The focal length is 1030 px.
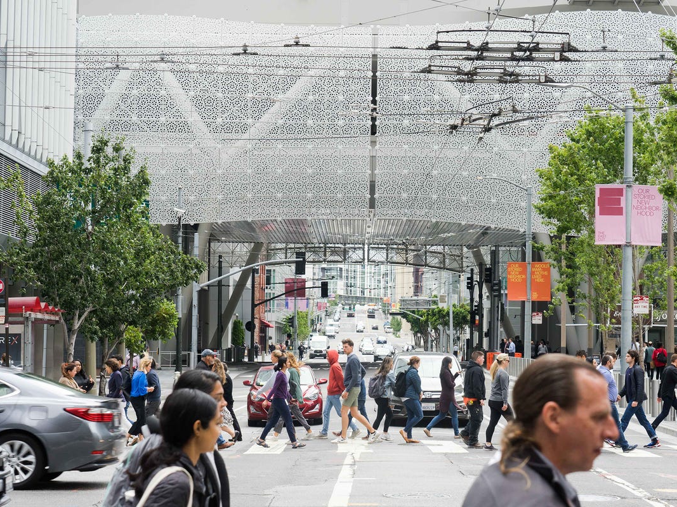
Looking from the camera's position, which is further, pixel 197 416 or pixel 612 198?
pixel 612 198

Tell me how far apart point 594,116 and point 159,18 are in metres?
27.8

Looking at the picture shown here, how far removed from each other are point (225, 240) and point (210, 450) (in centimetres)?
7217

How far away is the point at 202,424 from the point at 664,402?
56.9ft

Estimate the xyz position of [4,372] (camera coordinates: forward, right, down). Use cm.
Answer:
(1211, -391, 140)

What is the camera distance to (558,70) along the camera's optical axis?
54062 millimetres

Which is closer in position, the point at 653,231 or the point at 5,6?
the point at 653,231

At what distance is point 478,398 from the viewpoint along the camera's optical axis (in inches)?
688

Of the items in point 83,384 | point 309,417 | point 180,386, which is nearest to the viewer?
point 180,386

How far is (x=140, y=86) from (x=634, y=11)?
29289mm

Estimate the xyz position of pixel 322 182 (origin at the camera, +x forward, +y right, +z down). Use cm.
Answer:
(5601, -90, -387)

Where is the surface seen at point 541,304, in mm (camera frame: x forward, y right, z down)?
(73195, 14428, 3629)

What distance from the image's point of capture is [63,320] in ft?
94.1

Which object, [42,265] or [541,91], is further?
[541,91]

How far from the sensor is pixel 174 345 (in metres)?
67.8

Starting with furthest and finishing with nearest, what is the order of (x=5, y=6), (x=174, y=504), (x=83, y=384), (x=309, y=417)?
(x=5, y=6), (x=309, y=417), (x=83, y=384), (x=174, y=504)

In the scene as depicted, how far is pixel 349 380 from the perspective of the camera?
61.2ft

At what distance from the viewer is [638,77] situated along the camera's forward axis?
53.4 metres

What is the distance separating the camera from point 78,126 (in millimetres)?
55274

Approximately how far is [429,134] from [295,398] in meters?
36.6

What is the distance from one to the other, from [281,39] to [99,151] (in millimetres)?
25831

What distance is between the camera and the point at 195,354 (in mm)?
43426

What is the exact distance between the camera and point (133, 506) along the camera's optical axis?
3970mm
